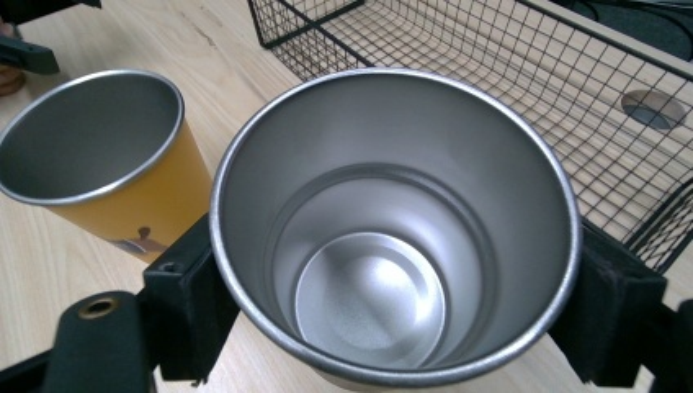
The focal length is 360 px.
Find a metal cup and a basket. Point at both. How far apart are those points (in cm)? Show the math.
Metal cup: pixel (396, 216), depth ≈ 12.3 cm
Basket: pixel (620, 113), depth ≈ 30.7 cm
Gap across the image ≈ 23.5 cm
Depth gap = 30.7 - 12.3 = 18.4 cm
Straight-line distance = √(gap across the image² + depth gap²) = √(23.5² + 18.4²) = 29.8 cm
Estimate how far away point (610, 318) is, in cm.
6.4
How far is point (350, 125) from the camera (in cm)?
9.6
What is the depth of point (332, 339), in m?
0.111
